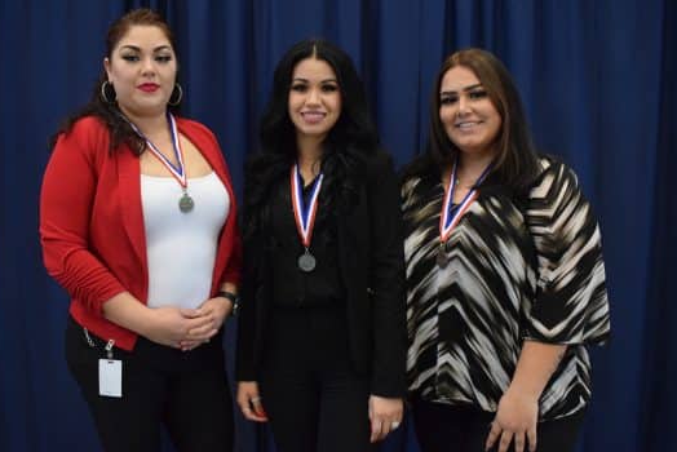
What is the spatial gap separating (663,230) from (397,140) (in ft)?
3.85

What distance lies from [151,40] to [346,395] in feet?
3.61

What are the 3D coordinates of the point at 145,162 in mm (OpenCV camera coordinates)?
(-523, -173, 1548)

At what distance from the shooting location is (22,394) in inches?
99.4

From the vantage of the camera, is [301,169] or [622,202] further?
[622,202]

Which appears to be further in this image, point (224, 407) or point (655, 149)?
point (655, 149)

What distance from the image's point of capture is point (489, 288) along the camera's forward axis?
59.6 inches

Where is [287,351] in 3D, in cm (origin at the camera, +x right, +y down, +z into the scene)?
(-14, 34, 156)

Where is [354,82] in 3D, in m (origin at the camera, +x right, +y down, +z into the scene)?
(0.05, -0.40, 1.61)

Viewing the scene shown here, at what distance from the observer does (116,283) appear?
1.47m

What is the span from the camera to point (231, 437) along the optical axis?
1.71m

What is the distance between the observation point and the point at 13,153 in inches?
96.9

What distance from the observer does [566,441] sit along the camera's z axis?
60.1 inches

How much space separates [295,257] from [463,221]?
46cm

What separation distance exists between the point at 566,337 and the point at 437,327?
325mm

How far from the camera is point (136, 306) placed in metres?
1.47

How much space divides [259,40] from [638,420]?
222cm

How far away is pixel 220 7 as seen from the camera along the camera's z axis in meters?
2.35

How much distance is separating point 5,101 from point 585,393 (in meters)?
2.49

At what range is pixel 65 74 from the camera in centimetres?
241

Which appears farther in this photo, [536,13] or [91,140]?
[536,13]
